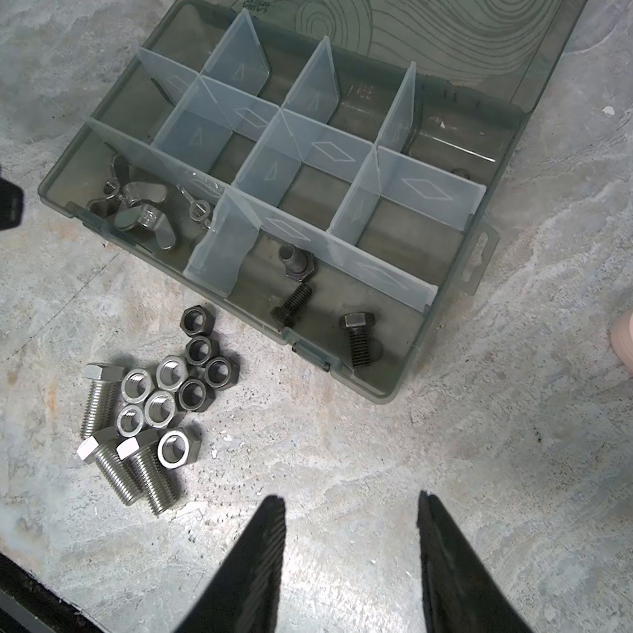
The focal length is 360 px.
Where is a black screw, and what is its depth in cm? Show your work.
Pixel: (356, 322)
Opposite edges: (357, 312), (357, 366)
Apparent size = 366 - 312 = 54 px
True size ≈ 3.4 cm
Depth = focal length * true size / apparent size = 360 * 3.4 / 54 = 22.7 cm
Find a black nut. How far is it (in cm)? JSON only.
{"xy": [198, 319], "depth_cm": 27.4}
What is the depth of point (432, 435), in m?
0.232
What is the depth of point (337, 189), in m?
0.285
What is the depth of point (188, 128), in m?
0.269
